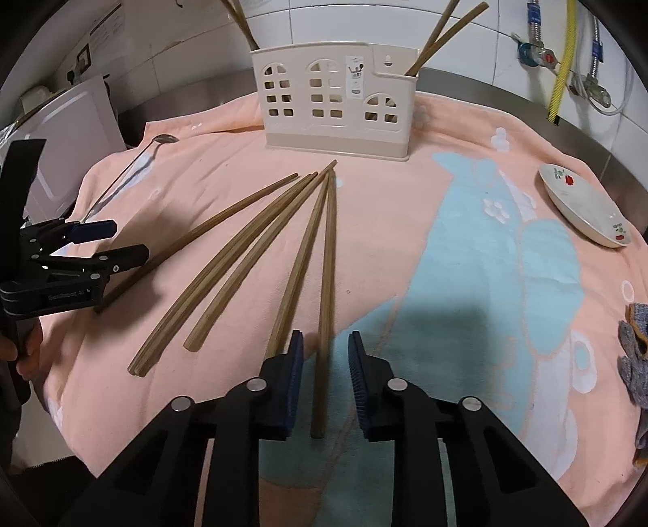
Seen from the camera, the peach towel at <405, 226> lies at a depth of 192 mm.
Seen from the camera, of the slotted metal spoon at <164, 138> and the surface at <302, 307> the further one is the slotted metal spoon at <164, 138>.
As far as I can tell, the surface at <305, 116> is 252 mm from the camera.
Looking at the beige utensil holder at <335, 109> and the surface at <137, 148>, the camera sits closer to the beige utensil holder at <335, 109>.
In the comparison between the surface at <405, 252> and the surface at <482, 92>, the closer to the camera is the surface at <405, 252>.
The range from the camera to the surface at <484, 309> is 139 mm.
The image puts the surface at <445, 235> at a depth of 185 mm.
